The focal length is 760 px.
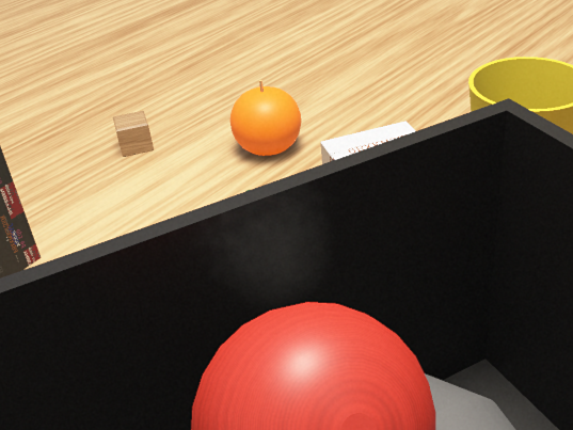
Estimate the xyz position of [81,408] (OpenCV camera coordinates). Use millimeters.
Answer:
(-86, 81, 324)

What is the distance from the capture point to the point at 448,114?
0.701 meters

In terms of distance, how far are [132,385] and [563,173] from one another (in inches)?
8.25

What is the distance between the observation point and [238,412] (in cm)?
22.0

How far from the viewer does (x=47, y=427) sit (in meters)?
0.320

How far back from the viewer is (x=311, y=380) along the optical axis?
21.8cm

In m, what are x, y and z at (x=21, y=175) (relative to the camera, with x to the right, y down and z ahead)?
(-0.231, -0.034, 0.681)

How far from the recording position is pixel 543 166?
34.3 cm

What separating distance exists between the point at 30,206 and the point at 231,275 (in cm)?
36.6

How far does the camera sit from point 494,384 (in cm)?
43.4

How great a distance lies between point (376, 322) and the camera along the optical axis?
24.5 centimetres

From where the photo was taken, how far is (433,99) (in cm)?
72.7
